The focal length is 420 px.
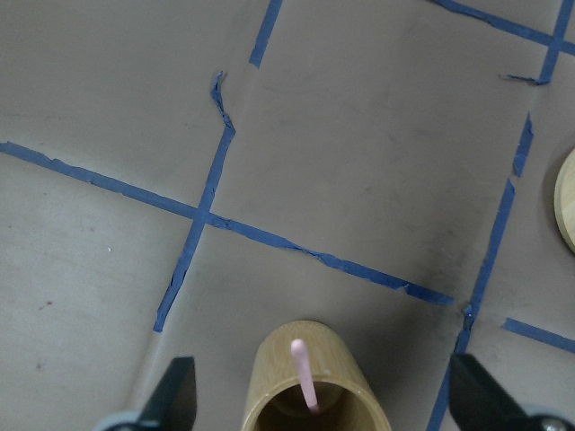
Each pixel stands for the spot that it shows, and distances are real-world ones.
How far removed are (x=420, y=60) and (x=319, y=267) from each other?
0.636 feet

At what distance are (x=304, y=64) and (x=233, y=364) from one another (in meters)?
0.257

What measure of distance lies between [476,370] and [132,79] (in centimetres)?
33.3

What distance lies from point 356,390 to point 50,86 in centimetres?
33.6

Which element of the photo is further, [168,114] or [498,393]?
[168,114]

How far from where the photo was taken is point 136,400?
0.340m

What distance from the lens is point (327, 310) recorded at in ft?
1.124

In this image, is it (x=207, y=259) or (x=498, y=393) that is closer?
(x=498, y=393)

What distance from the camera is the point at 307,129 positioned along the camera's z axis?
34.8cm

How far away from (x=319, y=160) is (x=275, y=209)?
55 millimetres

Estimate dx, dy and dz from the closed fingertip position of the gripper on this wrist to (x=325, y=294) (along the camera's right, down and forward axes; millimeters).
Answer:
(16, 8, 184)

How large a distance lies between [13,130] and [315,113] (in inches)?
10.02

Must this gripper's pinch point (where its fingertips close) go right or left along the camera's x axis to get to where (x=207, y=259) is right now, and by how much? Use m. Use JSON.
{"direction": "left", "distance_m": 0.082}

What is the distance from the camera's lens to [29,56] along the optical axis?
34.9 cm

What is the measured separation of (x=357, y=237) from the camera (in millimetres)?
345

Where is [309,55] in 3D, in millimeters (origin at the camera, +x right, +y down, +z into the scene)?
(14, -133, 350)

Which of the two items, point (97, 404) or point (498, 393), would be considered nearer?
point (498, 393)

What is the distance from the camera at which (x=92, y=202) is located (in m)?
0.345

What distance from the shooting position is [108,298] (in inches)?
13.48

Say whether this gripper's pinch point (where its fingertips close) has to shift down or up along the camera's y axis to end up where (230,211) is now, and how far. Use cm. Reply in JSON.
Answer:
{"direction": "up", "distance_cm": 6.1}

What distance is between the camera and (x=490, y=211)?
1.136ft

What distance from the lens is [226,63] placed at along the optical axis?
0.349 m

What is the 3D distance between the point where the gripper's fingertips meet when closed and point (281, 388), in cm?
6.6

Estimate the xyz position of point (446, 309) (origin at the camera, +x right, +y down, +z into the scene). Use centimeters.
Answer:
(12.7, 8.0, 34.3)

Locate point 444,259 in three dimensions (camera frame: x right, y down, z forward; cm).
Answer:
(12.6, 3.9, 34.5)
